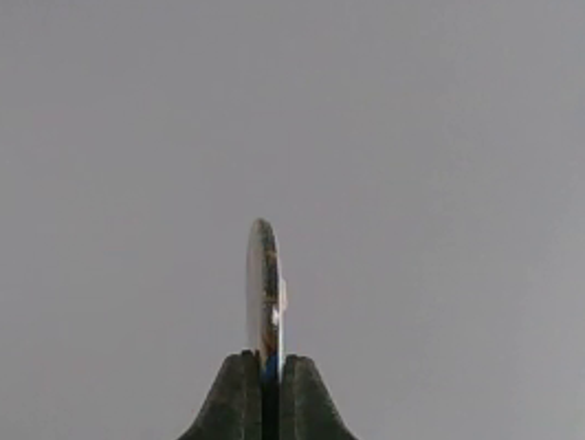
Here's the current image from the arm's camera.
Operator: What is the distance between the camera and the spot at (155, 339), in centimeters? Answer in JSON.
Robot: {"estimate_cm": 70.2}
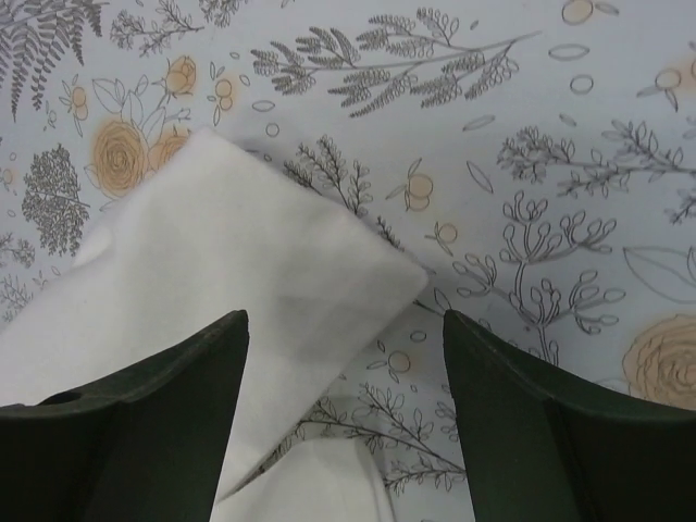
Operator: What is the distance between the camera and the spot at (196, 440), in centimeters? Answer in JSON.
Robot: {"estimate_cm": 9.9}
